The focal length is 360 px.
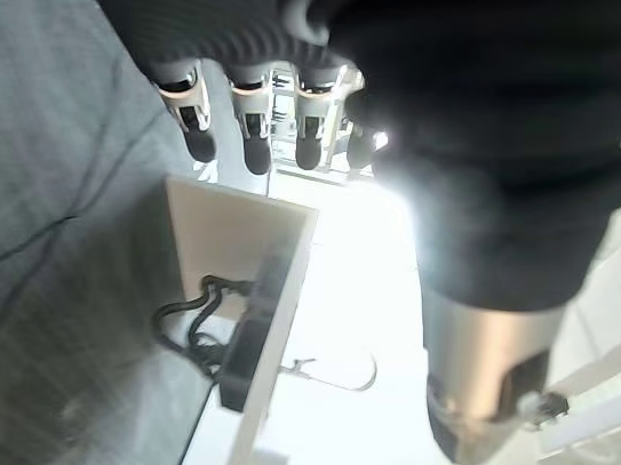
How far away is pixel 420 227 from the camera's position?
0.07 m

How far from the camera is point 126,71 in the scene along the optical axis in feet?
3.94

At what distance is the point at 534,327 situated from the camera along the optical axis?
0.07 meters

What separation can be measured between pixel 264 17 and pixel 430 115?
0.128ft

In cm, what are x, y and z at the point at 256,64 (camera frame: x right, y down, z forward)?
(-1.3, -4.0, 8.5)

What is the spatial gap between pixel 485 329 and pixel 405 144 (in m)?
0.04

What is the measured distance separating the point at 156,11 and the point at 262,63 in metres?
0.02

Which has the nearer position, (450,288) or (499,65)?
(499,65)

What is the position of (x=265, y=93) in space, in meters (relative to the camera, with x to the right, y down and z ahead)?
(-0.017, -0.053, 0.138)

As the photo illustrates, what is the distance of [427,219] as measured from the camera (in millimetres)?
66

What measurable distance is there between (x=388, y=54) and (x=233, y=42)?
0.129 ft

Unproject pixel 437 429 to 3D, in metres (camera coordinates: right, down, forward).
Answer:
(0.037, 0.057, 0.102)

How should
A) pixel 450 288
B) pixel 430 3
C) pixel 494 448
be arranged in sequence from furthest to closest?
pixel 494 448 → pixel 450 288 → pixel 430 3

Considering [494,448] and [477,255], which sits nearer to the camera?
[477,255]

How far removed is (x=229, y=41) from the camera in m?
0.08

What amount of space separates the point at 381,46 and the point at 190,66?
0.06 meters

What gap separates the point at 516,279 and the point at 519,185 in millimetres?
18

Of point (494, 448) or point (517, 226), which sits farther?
point (494, 448)

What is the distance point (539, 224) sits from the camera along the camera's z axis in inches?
2.20

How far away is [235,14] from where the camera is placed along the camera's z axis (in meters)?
0.07

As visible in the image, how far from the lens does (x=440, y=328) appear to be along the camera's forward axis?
3.01 inches

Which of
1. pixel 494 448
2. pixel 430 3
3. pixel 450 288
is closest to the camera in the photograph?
pixel 430 3

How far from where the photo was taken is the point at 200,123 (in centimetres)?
15.8
